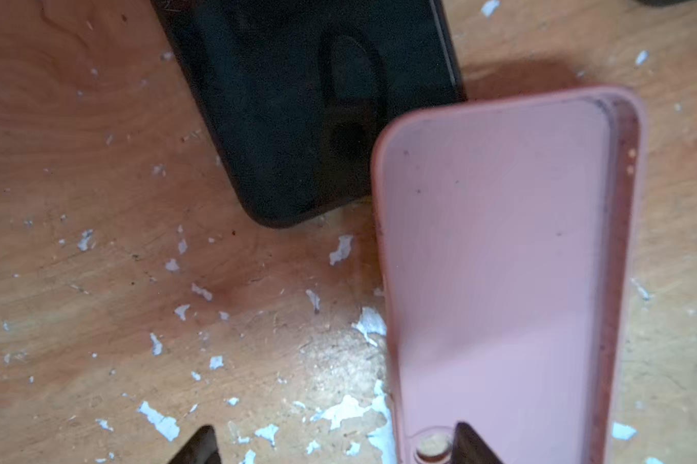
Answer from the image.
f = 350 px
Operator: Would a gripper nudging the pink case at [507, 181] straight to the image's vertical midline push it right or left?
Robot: Left.
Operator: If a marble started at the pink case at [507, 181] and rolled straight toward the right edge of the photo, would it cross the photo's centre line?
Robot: No.
